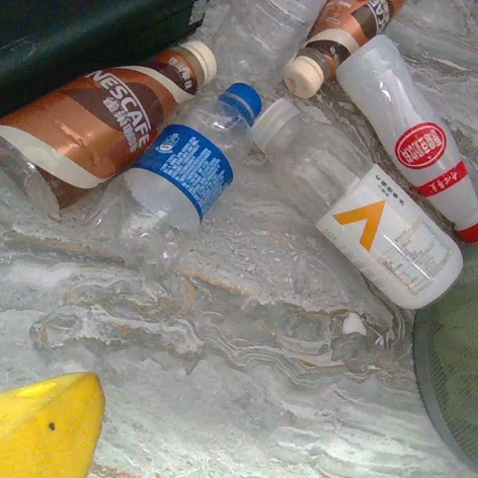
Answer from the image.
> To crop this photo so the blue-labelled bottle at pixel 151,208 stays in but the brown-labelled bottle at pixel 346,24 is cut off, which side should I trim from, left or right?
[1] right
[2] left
1
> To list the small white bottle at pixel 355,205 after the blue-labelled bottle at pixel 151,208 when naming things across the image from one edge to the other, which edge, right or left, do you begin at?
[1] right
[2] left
2
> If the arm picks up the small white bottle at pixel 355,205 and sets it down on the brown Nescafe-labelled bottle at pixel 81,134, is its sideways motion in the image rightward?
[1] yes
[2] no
2
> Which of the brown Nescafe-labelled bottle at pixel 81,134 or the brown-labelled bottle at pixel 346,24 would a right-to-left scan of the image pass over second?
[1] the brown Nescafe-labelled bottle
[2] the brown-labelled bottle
1
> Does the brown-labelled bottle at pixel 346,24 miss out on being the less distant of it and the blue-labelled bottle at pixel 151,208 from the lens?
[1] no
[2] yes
2
